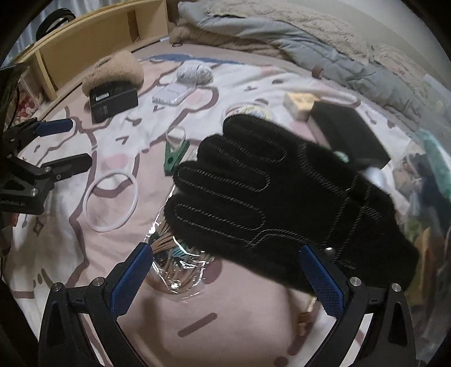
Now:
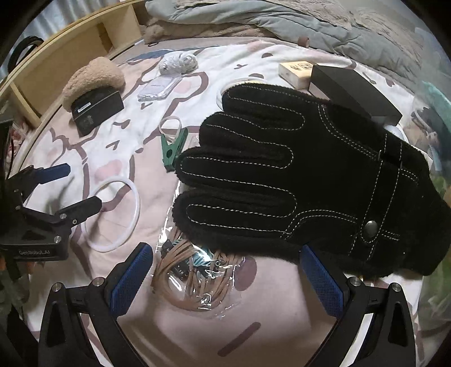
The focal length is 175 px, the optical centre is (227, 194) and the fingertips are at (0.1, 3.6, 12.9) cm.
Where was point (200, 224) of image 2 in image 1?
[184, 223]
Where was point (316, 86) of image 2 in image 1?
[314, 120]
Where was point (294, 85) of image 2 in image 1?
[295, 115]
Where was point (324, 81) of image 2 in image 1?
[321, 118]
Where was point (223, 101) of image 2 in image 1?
[223, 125]
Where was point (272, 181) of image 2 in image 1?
[248, 199]
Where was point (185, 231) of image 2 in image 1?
[171, 227]
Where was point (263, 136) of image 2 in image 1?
[249, 162]
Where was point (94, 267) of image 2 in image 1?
[88, 243]
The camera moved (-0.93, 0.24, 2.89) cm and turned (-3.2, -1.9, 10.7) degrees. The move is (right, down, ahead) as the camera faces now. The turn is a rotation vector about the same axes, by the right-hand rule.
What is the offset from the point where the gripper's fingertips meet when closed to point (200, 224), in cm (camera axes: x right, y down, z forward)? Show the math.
Same point in image 1: (184, 223)
Lens distortion: small
With the camera's turn undone = (184, 223) rotated by (3.2, 1.9, -10.7) degrees = (196, 220)
Disparity in x = 196 - 200 = -4 px, too small to triangulate
Depth by eye ≈ 10.6 cm
Right of the camera = (x - centre x) * depth / focal length = (200 - 227) * 10.6 / 175 = -1.6 cm
Down from the camera = (y - centre y) * depth / focal length = (224 - 194) * 10.6 / 175 = 1.8 cm
Offset = (right, down, depth) - fingertips = (-1.6, 1.8, 10.6) - (0.1, 3.6, 12.9) = (-1.7, -1.8, -2.3) cm
Between the fingers? no
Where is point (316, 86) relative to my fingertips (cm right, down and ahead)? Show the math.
Same point in image 1: (314, 120)
Lens distortion: too large to triangulate
Depth by eye ≈ 18.7 cm
Right of the camera ≈ 12.6 cm
Down from the camera ≈ -15.2 cm
Offset = (right, down, depth) - fingertips = (12.6, -15.2, 18.7) - (0.1, 3.6, 12.9) = (12.5, -18.8, 5.8) cm
Between the fingers? no
